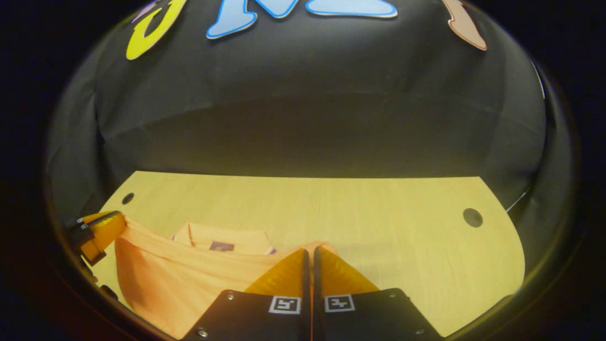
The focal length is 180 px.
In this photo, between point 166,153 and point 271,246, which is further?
point 166,153

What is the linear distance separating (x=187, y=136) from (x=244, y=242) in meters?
0.293

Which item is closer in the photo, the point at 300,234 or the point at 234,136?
the point at 300,234

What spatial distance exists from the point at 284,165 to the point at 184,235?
0.792 feet

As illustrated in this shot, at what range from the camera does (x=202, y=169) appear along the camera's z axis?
1.254ft

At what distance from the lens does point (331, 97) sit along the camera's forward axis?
26.2 cm

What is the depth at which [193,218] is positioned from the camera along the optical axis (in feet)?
0.870

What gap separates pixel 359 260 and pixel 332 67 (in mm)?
322

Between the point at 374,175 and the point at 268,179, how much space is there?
0.714ft

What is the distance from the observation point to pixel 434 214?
233 millimetres

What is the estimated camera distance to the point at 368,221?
0.805 ft

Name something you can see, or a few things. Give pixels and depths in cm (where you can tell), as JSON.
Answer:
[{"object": "collar", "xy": [221, 239], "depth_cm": 22.4}, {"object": "shirt", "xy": [176, 278]}, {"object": "table", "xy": [375, 218], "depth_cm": 25.0}]

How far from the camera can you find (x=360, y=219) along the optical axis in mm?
252

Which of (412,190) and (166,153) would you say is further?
(166,153)

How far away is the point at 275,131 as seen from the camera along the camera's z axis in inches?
12.21

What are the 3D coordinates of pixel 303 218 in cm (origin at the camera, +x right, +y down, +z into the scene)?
(0.0, 8.4, 26.4)

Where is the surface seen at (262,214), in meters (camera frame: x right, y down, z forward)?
(-0.067, 0.081, 0.275)

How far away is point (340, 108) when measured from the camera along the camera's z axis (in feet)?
0.892
